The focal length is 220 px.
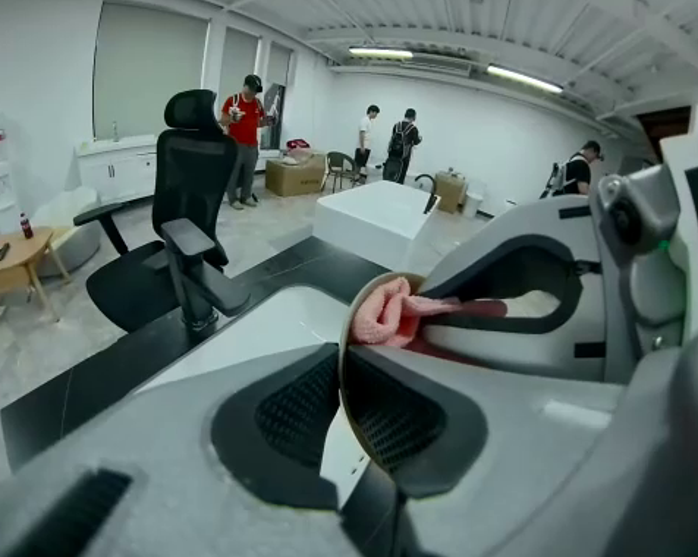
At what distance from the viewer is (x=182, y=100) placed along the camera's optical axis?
2.021ft

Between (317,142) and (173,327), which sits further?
(317,142)

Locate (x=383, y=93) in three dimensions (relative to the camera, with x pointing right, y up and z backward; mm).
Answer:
(832, 4148, -3886)

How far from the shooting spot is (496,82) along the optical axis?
112.84 inches

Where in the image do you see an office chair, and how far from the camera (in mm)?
[173,232], 240 mm

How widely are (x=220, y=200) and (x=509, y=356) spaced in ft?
3.32

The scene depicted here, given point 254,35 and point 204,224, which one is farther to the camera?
point 254,35

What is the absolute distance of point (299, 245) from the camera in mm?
611

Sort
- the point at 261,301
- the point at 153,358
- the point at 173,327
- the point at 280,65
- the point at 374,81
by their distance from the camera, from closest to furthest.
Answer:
the point at 153,358 → the point at 173,327 → the point at 261,301 → the point at 280,65 → the point at 374,81

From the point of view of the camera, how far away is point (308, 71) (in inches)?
138.81

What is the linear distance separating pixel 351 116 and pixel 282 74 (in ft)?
6.22

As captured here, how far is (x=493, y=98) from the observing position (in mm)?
3093

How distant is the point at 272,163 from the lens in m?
2.95

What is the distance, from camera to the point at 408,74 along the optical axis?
338.4 centimetres

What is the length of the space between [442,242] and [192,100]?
2.95 meters

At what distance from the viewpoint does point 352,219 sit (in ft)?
4.69

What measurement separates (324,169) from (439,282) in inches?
141.67

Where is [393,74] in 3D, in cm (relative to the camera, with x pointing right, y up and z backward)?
(104.5, 441.1, -352.3)
